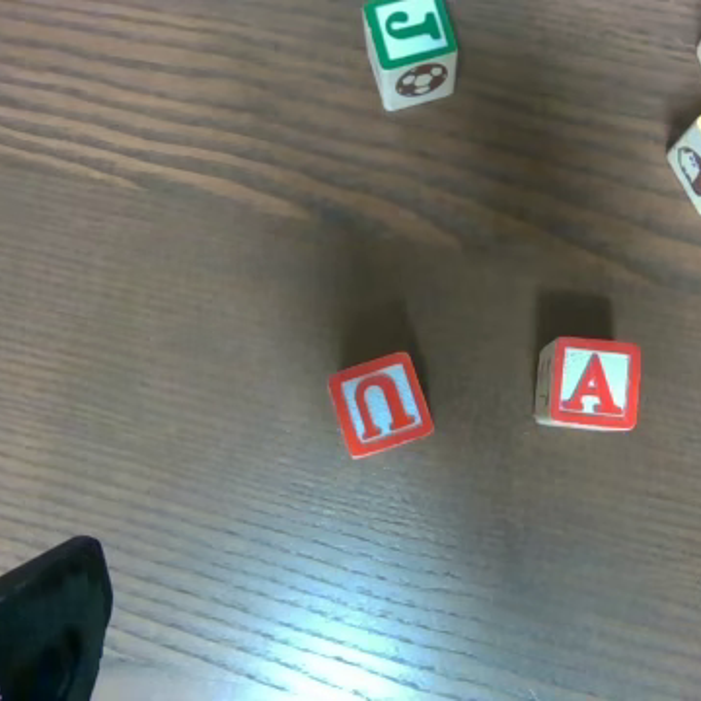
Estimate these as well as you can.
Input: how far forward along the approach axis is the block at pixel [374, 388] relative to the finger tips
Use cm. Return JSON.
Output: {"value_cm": 11.9}
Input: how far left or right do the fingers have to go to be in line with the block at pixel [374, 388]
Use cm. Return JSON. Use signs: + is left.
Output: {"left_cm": 0.9}
